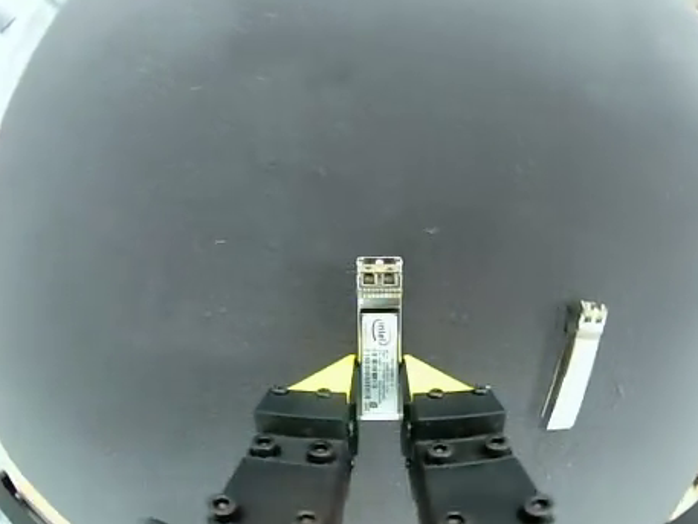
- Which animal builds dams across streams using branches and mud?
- The beaver
- What's the camera depth reading for the surface at (122, 347)?
- 12.5 cm
- Give the depth of the optical module at (379, 307) relative to the camera.
- 10.5 cm
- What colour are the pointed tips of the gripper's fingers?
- Yellow
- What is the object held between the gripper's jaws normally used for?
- Sending network data over fibre-optic cable
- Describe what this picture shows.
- A black gripper with yellow tips is positioned around a small metal optical module with a white label, while another similar module lies to the right on a dark grey surface.
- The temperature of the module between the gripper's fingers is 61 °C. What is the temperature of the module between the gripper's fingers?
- The module between the gripper's fingers is at 61 °C.
